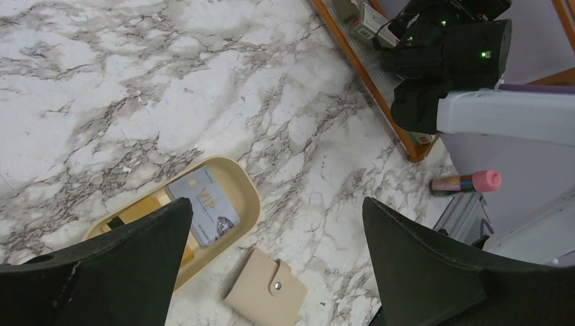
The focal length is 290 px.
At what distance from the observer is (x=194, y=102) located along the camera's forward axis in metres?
0.389

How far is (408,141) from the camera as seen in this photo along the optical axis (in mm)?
601

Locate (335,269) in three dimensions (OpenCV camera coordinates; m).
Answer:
(0.072, 0.164, 0.467)

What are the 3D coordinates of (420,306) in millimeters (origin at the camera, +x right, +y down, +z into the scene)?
(38, 41, 85)

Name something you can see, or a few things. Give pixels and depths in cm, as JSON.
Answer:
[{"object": "whitish-blue card", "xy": [203, 214], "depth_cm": 35.7}]

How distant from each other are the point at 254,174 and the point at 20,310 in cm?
36.5

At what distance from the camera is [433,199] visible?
662 millimetres

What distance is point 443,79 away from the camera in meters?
0.370

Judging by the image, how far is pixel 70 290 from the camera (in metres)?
0.065

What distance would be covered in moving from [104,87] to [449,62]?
0.405 metres

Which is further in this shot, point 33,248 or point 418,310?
point 33,248

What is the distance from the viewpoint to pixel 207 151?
1.266ft

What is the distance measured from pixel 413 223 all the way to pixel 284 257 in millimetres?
337

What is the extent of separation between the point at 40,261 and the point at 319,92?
1.604 feet

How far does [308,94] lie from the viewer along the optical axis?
50.5cm

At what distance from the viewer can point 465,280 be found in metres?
0.063

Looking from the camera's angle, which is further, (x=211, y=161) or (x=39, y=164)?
(x=211, y=161)

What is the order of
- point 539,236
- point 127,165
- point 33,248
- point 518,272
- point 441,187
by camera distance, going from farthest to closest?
point 441,187, point 539,236, point 127,165, point 33,248, point 518,272
